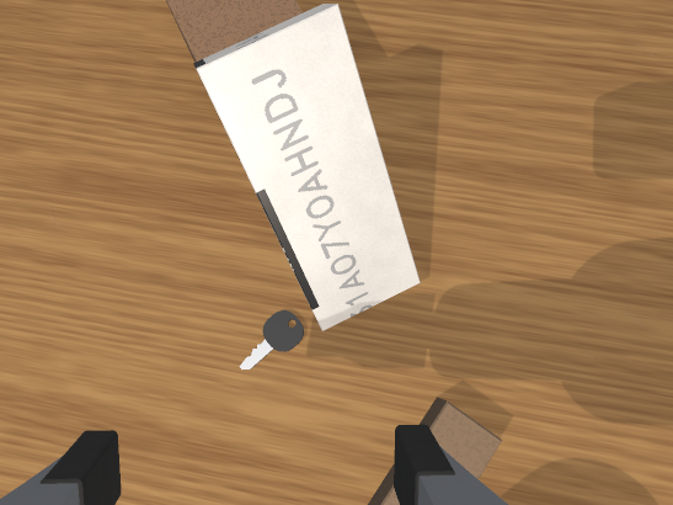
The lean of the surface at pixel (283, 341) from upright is 90 degrees.
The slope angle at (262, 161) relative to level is 45 degrees.
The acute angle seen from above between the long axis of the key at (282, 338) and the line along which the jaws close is 40 degrees.
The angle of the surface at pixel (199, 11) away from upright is 90 degrees.
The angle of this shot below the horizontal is 77 degrees.
